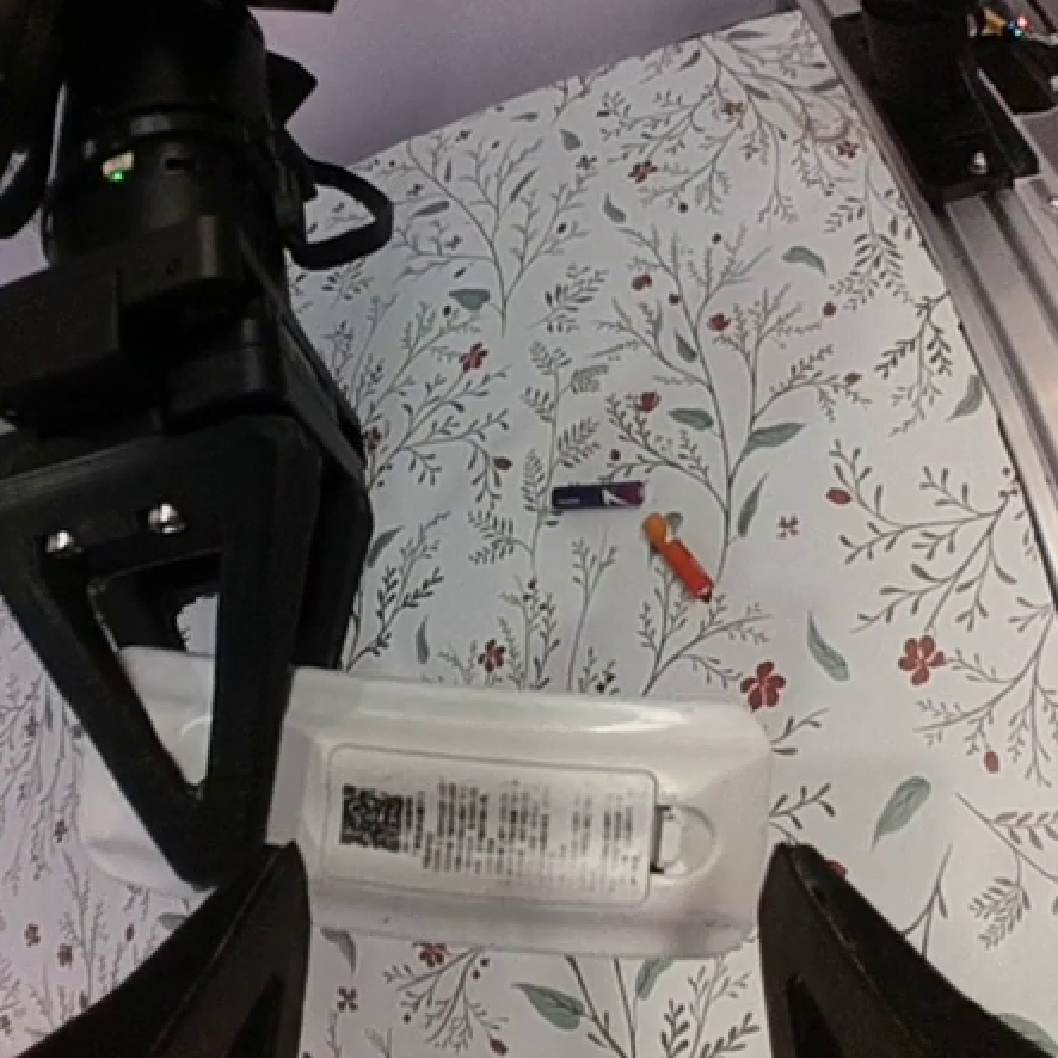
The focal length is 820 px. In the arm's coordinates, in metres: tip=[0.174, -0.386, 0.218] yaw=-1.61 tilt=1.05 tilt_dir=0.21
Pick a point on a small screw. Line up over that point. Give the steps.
Small screw: pixel (165, 519)
Where the gripper would land: (623, 902)
Error right in the image ≈ -0.057 m
Error up in the image ≈ 0.054 m
Image right, in the arm's axes = (cos(yaw), sin(yaw)) = (cos(-1.61), sin(-1.61)) = (-0.039, -0.999)
Image up, in the arm's axes = (-sin(yaw), cos(yaw)) = (0.999, -0.039)
Move = error right · image right + error up · image up = -0.057 · (-0.039, -0.999) + 0.054 · (0.999, -0.039) = (0.056, 0.055) m
New position = tip + move = (0.174, -0.386) + (0.056, 0.055) = (0.230, -0.331) m
Distance to move = √(0.056² + 0.055²) = 0.078 m
Lined up before the move (within 0.02 m)? 0.078 ≥ 0.02, so no
